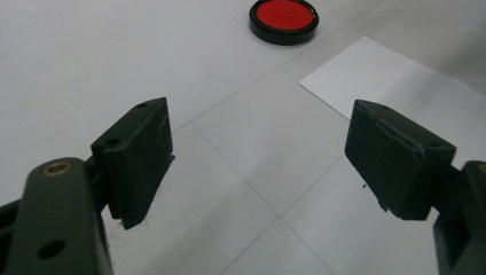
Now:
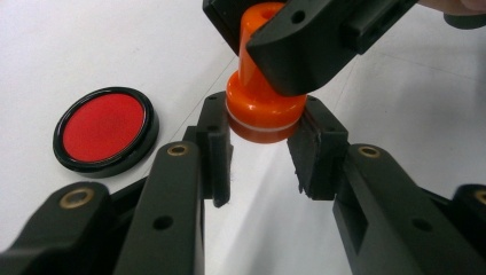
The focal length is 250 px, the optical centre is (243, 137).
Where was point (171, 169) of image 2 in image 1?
on the gripper
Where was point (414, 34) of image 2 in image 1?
out of view
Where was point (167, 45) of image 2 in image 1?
out of view
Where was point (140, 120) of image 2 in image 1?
[311, 18]
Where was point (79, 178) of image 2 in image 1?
[261, 40]
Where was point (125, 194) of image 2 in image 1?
on the gripper
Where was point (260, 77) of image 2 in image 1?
moved
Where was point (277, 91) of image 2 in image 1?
moved
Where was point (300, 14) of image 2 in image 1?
moved
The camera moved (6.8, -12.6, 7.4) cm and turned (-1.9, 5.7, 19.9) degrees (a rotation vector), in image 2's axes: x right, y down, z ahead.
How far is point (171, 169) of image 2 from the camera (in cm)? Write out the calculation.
Same point in image 1: it moves with the camera, so can't triangulate
Depth by eye ≈ 6.4 cm
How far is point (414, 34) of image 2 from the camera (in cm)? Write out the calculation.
Same point in image 1: out of view, so can't triangulate
Depth by eye ≈ 21.5 cm
